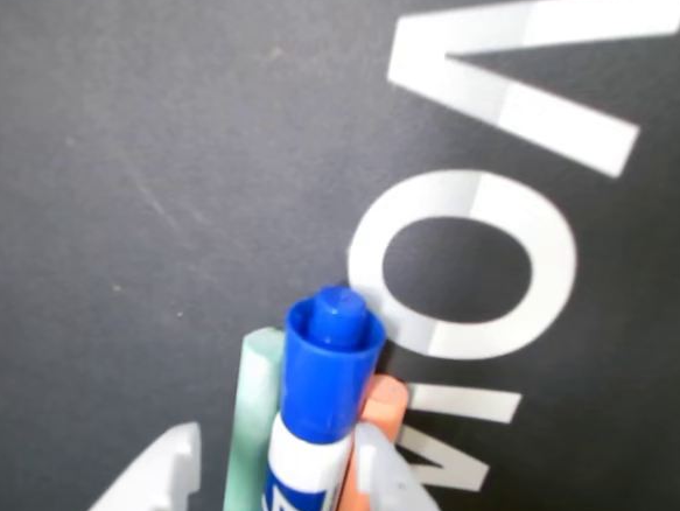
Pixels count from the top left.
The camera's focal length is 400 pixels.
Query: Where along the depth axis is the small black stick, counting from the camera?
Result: I can't find the small black stick in this picture.
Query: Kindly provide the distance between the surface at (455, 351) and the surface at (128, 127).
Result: That's roughly 7.6cm.
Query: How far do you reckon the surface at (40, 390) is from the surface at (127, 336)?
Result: They're about 3.7cm apart.
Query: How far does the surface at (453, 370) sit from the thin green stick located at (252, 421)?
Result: They're about 4.3cm apart.
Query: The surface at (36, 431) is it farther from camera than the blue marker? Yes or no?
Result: Yes.
